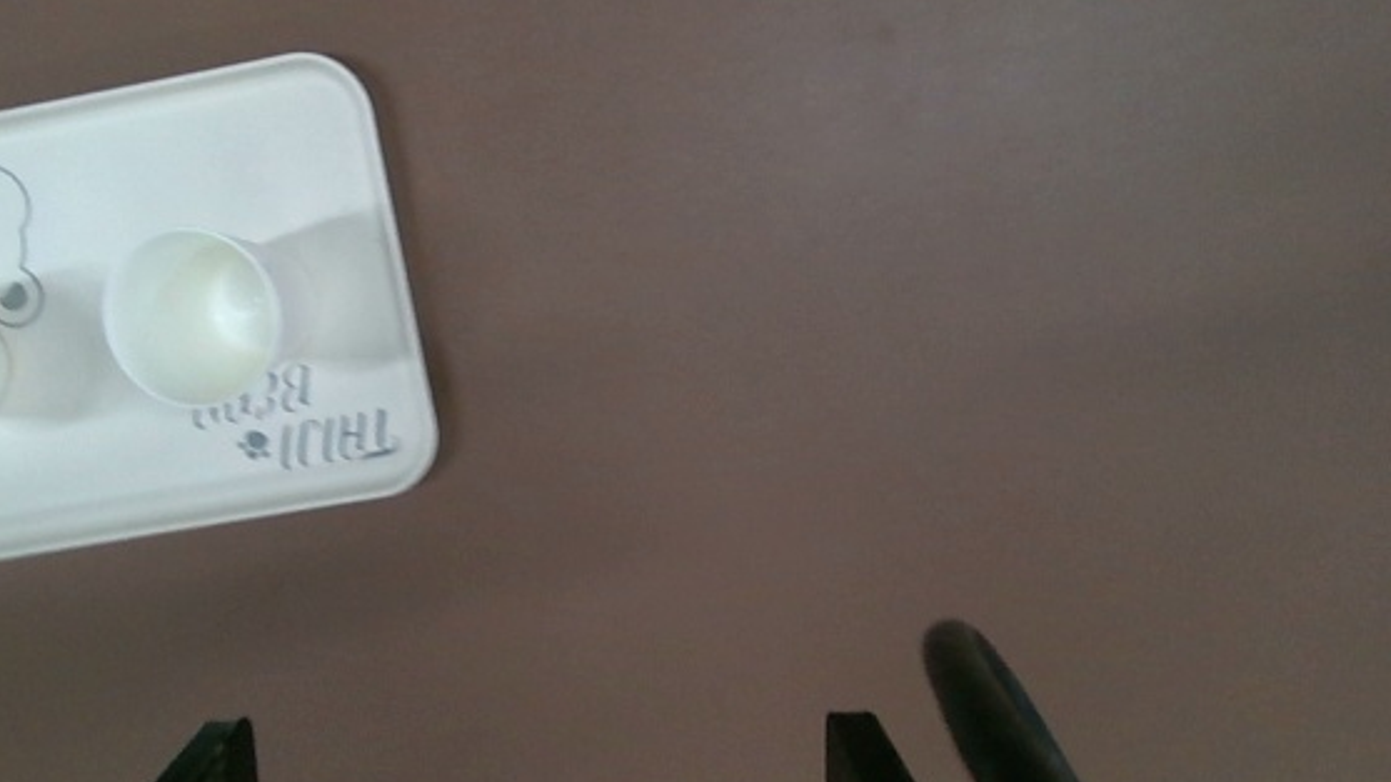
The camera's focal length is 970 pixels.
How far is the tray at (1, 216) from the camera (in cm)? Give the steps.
Real size: about 22.3 cm
Edges: (67, 100), (151, 532)
Size in the image = sqrt((151 - 67)^2 + (532 - 100)^2) = 440 px
Distance from the camera = focal length * real size / size in the image = 970 * 22.3 / 440 = 49.2 cm
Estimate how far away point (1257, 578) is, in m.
0.49
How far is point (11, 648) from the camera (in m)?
0.52
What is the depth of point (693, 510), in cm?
49.6
